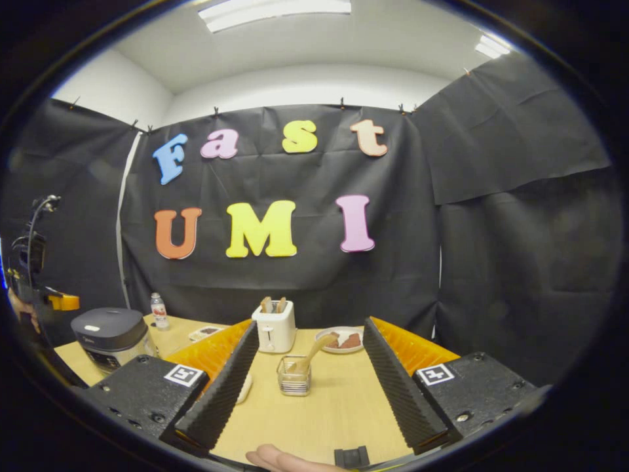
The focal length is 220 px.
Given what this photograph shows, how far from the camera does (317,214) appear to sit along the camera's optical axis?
1026mm

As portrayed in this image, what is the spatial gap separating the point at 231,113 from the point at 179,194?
682 mm

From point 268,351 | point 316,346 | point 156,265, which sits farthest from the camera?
point 156,265

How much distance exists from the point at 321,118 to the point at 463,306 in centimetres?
141.1

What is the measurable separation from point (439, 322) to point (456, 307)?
6.20 inches

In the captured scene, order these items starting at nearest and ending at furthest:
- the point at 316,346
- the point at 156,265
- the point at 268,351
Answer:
1. the point at 316,346
2. the point at 268,351
3. the point at 156,265

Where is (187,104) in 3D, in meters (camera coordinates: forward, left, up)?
(1.138, 1.013, 1.223)

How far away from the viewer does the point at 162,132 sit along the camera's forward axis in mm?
1017

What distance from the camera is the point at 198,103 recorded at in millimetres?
1138

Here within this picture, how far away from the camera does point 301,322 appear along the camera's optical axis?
3.104ft

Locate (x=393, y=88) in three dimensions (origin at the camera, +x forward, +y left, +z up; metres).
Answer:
(1.222, -0.660, 1.373)

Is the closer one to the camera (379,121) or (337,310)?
(337,310)

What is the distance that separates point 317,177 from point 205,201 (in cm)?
62.1

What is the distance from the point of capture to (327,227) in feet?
3.302

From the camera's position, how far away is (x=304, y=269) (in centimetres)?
97.9

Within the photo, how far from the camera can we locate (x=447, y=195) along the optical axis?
0.913 m

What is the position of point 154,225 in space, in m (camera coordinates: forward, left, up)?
(0.978, 0.939, 0.074)

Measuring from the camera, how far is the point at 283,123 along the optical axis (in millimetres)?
1095

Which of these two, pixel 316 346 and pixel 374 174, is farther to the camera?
pixel 374 174

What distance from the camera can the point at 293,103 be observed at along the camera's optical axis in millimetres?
1144

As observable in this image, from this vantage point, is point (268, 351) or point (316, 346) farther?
point (268, 351)

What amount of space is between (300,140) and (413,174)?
668 millimetres

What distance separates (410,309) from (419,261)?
11.40 inches
